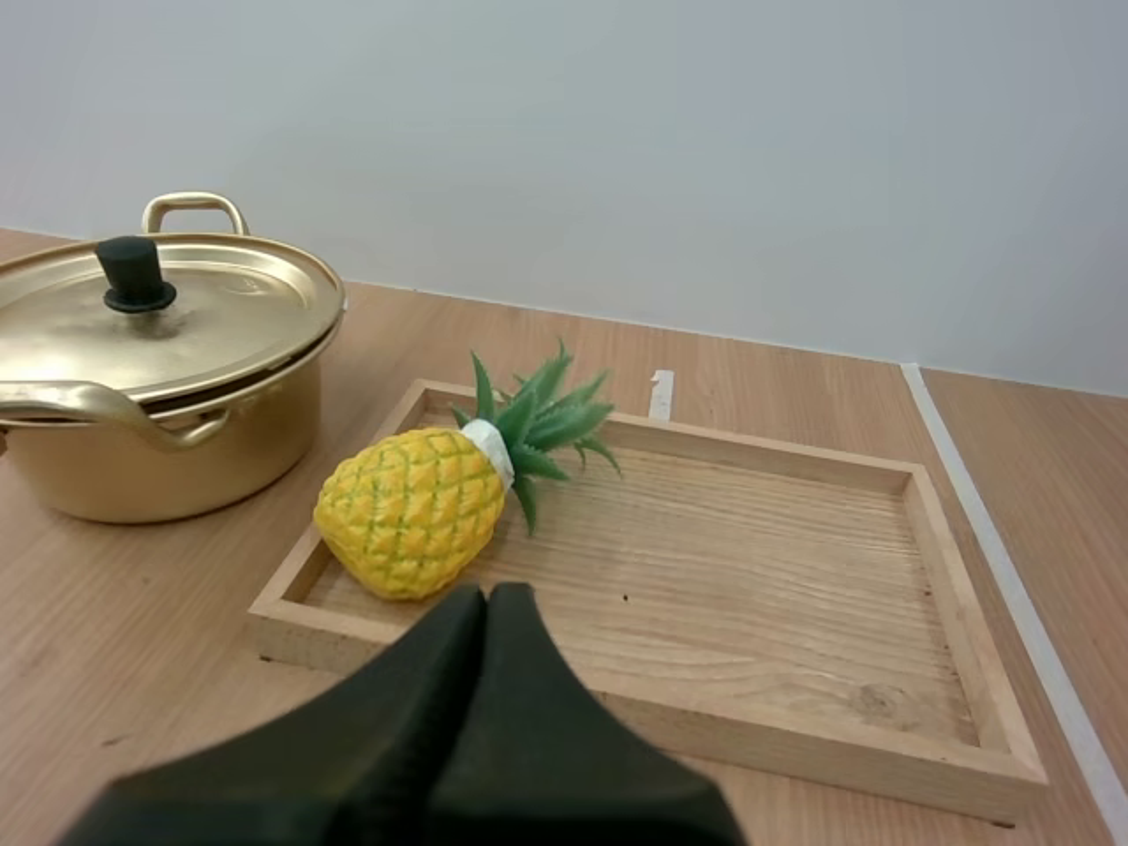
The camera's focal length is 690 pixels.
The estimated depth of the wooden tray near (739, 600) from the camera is 27.7 centimetres.
